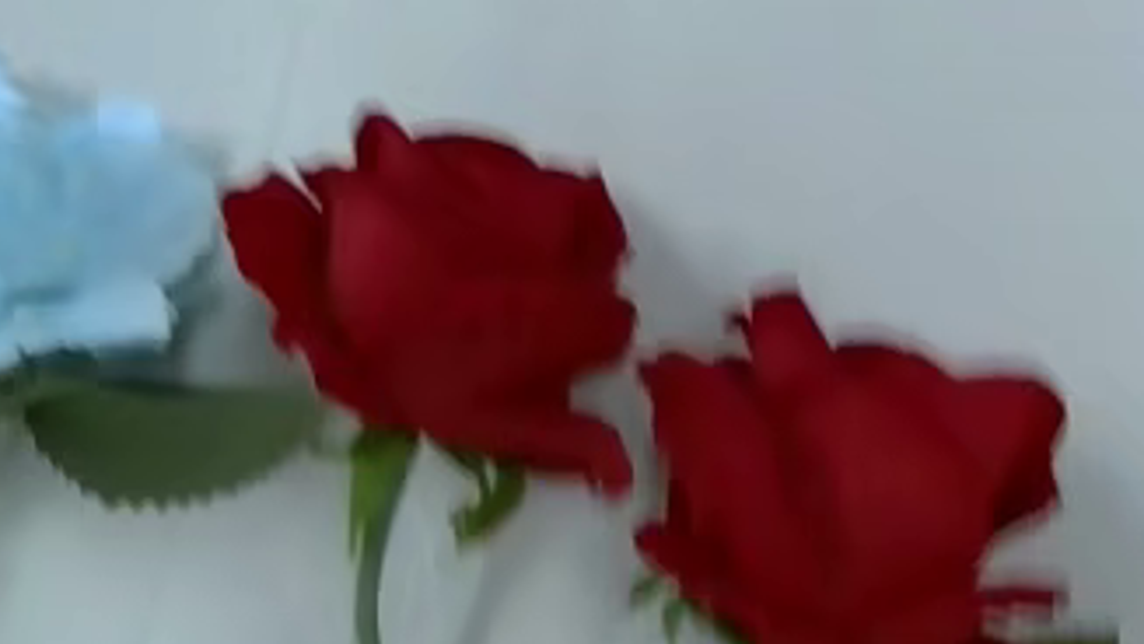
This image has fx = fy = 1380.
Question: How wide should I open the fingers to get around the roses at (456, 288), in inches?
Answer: 3.2 inches

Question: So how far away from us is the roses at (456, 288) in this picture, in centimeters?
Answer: 25.2 centimeters

